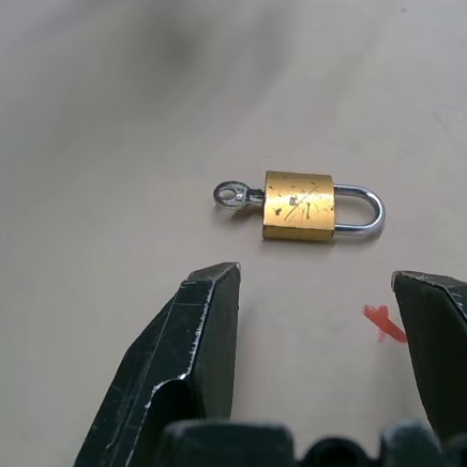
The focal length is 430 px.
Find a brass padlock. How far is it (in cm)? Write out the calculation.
Pixel: (298, 200)
Edge pixels: (216, 202), (384, 209)
Size in the image = √((384 − 216)² + (209 − 202)²) = 168 px
Actual size ≈ 5.7 cm
Depth = focal length × actual size / size in the image = 430 × 5.7 / 168 = 14.6 cm
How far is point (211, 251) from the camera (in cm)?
13.4
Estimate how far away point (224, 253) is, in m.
0.134
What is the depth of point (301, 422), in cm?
10.9
